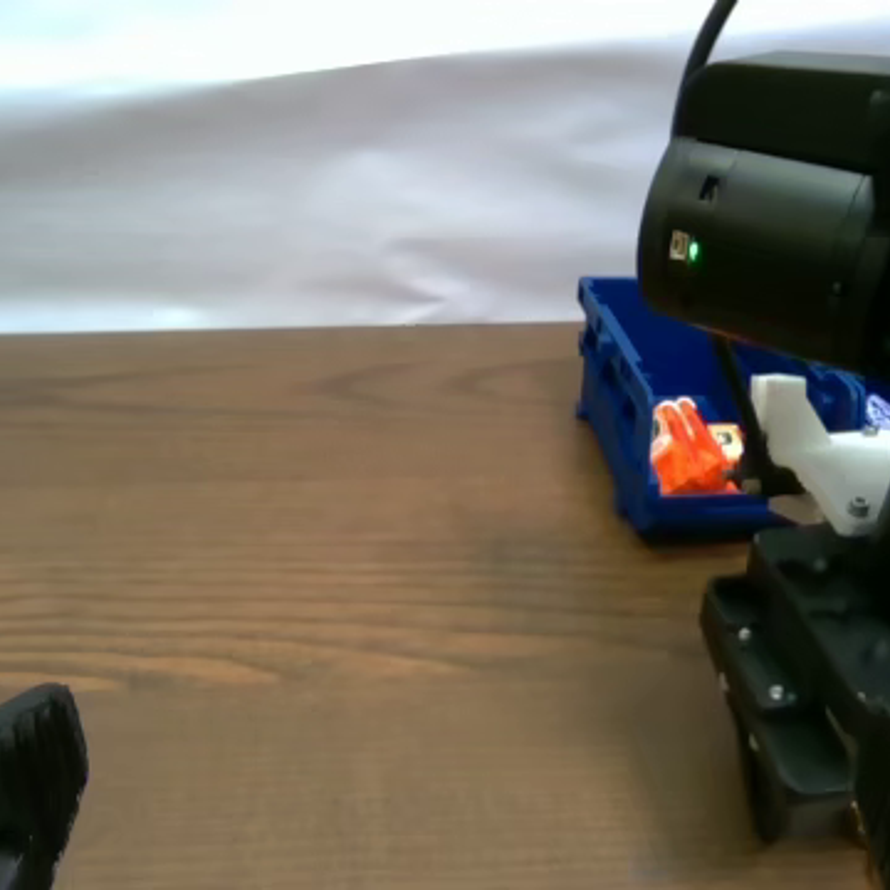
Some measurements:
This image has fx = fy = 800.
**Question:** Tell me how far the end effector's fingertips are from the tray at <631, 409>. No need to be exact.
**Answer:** approx. 31 centimeters

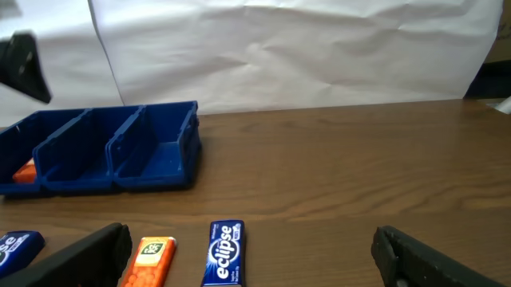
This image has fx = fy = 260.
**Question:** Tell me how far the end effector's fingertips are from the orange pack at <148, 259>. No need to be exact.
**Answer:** approx. 21 centimeters

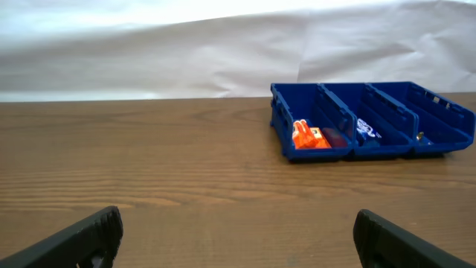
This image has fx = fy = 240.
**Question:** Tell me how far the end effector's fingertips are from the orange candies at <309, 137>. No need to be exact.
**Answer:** approx. 32 centimeters

